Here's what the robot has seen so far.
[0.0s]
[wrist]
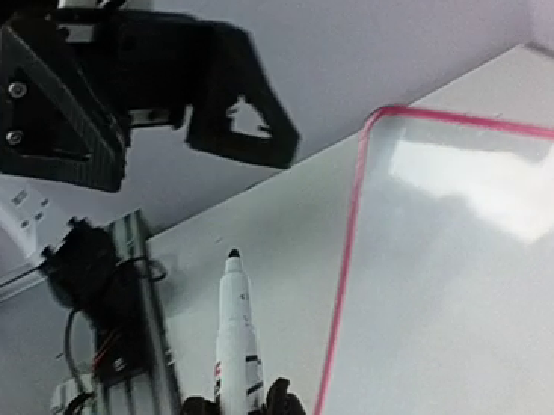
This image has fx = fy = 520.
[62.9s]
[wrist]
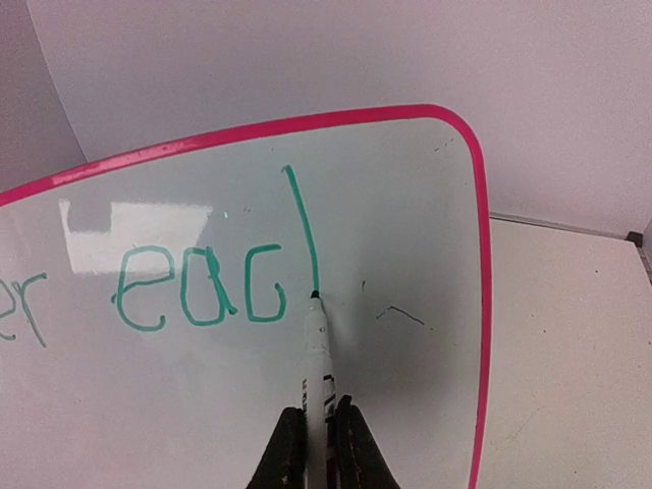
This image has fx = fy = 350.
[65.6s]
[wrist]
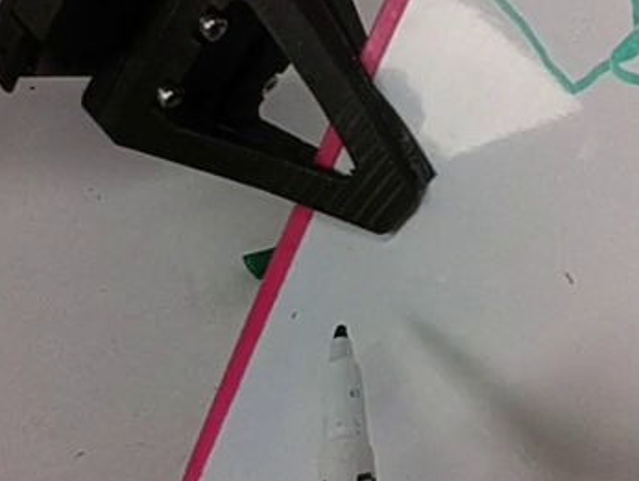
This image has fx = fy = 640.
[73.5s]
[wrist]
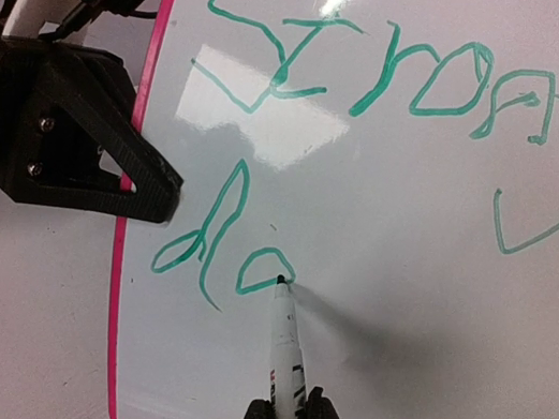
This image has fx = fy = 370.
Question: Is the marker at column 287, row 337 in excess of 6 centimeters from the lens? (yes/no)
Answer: Yes.

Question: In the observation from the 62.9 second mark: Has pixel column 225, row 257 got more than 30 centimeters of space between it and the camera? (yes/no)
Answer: No.

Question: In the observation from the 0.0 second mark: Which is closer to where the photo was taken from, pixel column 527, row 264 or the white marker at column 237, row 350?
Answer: white marker at column 237, row 350

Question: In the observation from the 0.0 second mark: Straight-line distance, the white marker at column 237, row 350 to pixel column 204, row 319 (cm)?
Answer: 51.9

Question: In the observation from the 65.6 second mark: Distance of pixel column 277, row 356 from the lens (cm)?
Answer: 17.0

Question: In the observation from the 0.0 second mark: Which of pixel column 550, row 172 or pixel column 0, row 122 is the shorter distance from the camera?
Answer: pixel column 0, row 122

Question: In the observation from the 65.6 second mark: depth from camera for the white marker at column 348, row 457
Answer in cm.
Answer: 9.9

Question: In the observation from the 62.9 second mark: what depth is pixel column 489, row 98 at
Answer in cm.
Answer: 37.9

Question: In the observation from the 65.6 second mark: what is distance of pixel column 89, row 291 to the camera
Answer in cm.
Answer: 32.7

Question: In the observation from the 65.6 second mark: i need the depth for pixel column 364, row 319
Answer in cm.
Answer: 15.6

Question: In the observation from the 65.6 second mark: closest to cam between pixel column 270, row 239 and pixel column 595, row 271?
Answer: pixel column 595, row 271

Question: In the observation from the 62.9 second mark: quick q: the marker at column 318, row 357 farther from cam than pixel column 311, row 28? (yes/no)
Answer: No.

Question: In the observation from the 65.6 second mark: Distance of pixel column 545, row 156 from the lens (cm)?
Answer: 13.0

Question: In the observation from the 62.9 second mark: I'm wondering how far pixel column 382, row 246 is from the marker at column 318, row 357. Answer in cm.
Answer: 4.9

